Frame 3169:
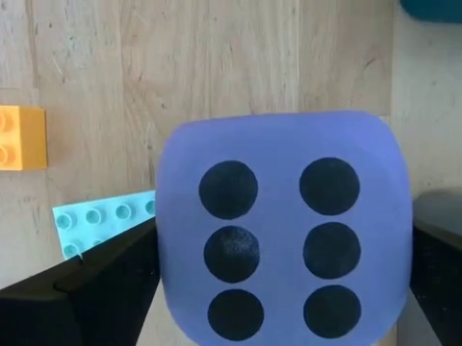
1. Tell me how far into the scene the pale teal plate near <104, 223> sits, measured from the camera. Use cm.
16.6 cm.
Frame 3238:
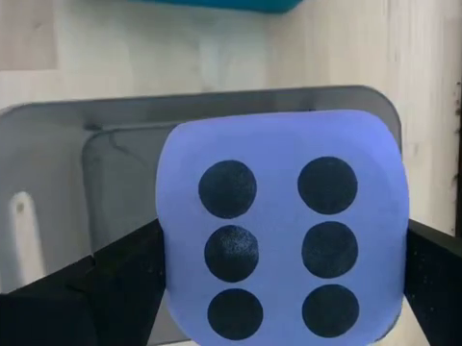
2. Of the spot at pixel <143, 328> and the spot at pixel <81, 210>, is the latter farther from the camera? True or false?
True.
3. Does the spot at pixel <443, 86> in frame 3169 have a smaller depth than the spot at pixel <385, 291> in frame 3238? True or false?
False.
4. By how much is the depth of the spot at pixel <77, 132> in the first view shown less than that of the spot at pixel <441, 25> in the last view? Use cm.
5.7 cm.
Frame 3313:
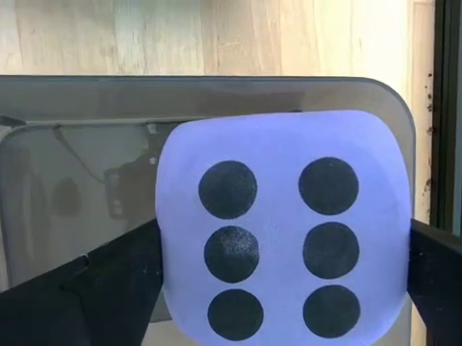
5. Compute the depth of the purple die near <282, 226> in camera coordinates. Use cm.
8.6 cm.
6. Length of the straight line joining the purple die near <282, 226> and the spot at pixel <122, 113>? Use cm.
12.6 cm.
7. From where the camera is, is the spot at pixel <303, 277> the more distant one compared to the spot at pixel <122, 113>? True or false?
False.
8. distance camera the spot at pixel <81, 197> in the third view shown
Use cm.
17.6 cm.
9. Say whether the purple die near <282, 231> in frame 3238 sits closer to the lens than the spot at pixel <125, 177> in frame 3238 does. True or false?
True.
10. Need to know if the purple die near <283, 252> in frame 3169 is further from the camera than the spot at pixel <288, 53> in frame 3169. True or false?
False.
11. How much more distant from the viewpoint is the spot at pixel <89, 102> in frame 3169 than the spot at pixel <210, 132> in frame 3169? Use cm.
8.0 cm.
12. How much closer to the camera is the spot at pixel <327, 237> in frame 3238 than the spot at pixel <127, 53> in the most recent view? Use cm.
8.9 cm.
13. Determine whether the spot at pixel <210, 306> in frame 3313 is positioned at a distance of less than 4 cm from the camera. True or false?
False.
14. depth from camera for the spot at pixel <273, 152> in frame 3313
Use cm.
8.6 cm.
